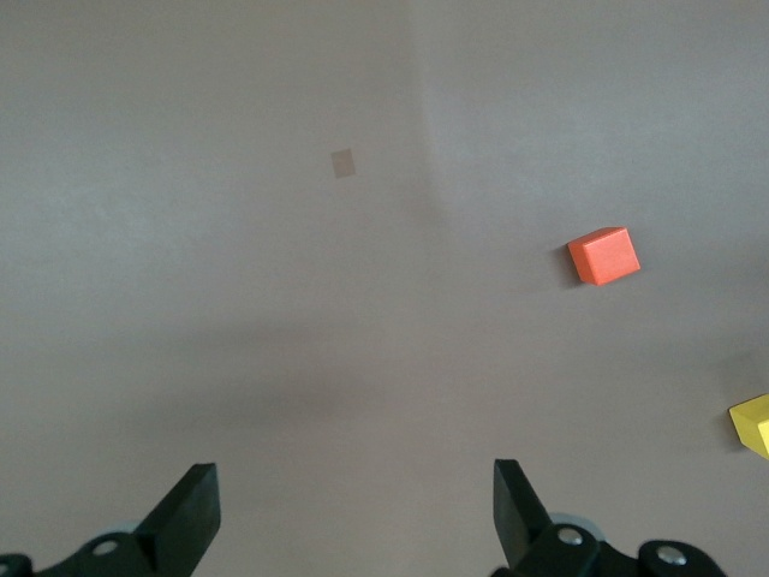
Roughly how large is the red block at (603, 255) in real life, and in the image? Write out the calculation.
True span ~ 5.8 cm
Edges: (595, 231), (613, 280)
Span in the image = sqrt((613 - 595)**2 + (280 - 231)**2) = 52 px
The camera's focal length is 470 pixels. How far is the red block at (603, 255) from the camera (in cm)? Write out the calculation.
Distance = focal length * true span / span in the image = 470 * 5.8 / 52 = 52.4 cm
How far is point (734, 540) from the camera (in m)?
0.578
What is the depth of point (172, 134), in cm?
53.1
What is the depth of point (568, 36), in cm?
50.9
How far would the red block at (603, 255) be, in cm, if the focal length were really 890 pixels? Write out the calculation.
Distance = focal length * true span / span in the image = 890 * 5.8 / 52 = 99.3 cm
